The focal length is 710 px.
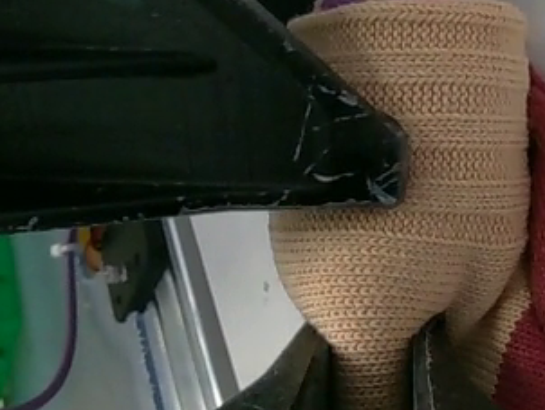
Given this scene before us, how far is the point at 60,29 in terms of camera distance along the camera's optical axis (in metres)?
0.112

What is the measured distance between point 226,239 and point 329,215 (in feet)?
0.564

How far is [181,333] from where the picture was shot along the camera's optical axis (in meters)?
0.332

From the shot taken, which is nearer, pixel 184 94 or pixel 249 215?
pixel 184 94

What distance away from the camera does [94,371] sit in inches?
18.72

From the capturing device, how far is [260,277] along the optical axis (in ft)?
0.864

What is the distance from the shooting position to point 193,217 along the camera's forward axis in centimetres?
32.0

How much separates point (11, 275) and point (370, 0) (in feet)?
2.060

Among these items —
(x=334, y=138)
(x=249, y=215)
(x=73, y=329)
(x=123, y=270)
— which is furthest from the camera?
(x=73, y=329)

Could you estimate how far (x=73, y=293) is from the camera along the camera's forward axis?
0.479 meters

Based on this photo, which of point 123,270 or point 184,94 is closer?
point 184,94

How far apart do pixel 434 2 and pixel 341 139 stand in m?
0.029

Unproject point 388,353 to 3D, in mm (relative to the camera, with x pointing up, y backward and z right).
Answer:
(-25, -118, 20)

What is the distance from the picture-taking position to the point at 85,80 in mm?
114

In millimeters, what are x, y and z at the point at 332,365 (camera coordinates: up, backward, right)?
(-27, -120, 10)

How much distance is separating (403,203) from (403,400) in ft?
0.113

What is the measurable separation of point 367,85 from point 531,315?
0.053 m

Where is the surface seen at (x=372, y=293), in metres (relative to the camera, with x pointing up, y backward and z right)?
(-0.015, -0.117, 0.017)

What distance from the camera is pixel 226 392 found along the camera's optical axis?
291 mm

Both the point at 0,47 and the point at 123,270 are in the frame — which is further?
the point at 123,270

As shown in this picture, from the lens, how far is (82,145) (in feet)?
0.391

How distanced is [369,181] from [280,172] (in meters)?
0.014

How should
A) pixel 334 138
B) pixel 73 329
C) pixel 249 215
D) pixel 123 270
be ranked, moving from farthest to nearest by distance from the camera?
1. pixel 73 329
2. pixel 123 270
3. pixel 249 215
4. pixel 334 138
